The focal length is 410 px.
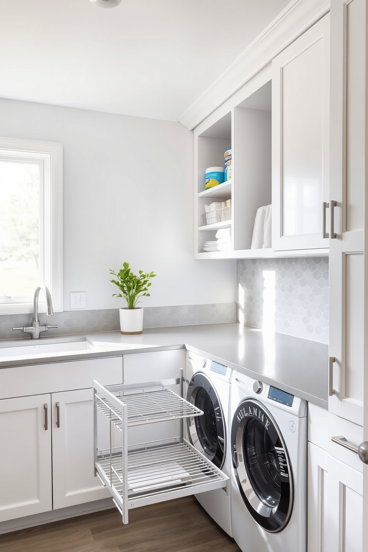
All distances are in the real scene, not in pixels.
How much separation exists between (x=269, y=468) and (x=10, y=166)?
7.47 ft

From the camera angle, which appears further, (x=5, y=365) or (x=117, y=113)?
(x=117, y=113)

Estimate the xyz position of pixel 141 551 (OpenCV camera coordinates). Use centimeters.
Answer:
(-20, 128, 191)

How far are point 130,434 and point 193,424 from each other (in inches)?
13.6

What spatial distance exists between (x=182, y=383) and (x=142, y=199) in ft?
4.65

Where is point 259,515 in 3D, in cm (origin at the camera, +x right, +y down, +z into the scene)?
(30, 95, 164)

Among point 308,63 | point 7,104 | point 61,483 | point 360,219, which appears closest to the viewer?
point 360,219

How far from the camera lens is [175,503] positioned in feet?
7.60

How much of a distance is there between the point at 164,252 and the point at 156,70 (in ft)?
3.92

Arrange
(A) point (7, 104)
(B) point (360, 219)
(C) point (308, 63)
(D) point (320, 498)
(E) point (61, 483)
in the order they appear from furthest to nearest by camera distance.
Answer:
(A) point (7, 104) > (E) point (61, 483) > (C) point (308, 63) > (D) point (320, 498) > (B) point (360, 219)

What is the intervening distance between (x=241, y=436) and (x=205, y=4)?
1805 millimetres

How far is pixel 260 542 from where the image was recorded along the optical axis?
1.64m

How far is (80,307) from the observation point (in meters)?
2.72

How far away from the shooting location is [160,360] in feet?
7.56

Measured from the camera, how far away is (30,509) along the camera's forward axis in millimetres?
2033

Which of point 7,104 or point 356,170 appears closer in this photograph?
point 356,170

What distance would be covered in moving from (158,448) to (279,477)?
676 mm

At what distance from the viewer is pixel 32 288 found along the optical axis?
2656mm

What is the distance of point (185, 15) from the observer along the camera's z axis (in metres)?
1.73

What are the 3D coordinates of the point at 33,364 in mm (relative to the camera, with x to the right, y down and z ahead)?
(-745, 440, 2037)

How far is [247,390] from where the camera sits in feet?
5.70

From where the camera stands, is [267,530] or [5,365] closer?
[267,530]

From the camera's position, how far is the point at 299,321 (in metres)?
2.42
